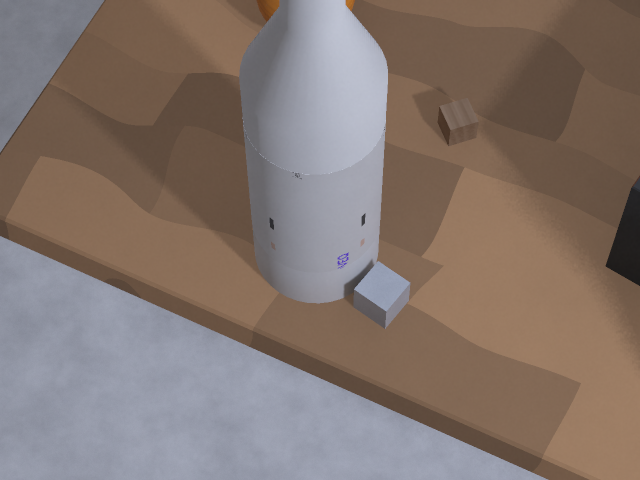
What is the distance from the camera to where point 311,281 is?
920 mm

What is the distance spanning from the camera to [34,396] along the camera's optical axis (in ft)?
6.07

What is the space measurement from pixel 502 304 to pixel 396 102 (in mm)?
158

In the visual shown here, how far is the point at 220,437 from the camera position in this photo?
1824mm

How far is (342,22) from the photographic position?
75.0 cm

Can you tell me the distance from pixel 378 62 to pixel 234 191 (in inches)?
8.63

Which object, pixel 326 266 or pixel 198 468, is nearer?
pixel 326 266

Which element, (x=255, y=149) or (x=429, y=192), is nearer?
(x=255, y=149)

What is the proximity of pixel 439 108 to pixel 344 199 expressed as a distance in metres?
0.17

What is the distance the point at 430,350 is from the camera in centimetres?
93.0

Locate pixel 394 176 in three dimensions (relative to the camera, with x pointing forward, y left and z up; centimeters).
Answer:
(98.7, -4.7, 4.0)

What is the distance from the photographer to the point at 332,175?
81.6 centimetres

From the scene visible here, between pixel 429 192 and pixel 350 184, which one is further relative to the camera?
pixel 429 192

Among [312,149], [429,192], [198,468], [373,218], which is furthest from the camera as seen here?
[198,468]

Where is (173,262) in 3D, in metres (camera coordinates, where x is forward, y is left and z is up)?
(0.959, 0.089, -0.014)

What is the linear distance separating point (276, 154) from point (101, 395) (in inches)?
43.08

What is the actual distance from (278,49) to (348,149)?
7.1 centimetres

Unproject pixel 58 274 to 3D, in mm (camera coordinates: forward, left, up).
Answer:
(1928, 321, -42)

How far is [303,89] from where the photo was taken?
0.77 metres

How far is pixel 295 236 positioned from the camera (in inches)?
34.45

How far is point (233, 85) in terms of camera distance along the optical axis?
1.02 meters

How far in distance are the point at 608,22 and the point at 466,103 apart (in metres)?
0.13

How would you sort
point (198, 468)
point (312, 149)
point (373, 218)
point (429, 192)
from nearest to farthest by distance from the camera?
point (312, 149) → point (373, 218) → point (429, 192) → point (198, 468)
